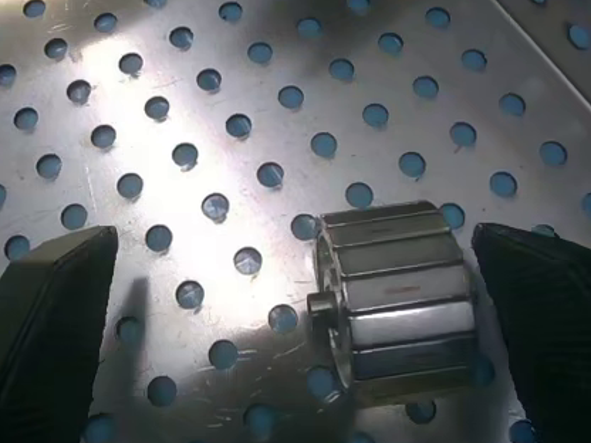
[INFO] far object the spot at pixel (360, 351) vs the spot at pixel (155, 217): the spot at pixel (155, 217)
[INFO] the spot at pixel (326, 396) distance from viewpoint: 11.7 centimeters
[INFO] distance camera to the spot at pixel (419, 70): 13.9 centimeters
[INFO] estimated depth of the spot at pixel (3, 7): 13.9 centimeters
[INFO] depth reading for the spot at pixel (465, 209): 13.0 centimeters
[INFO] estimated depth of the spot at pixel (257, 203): 12.7 centimeters
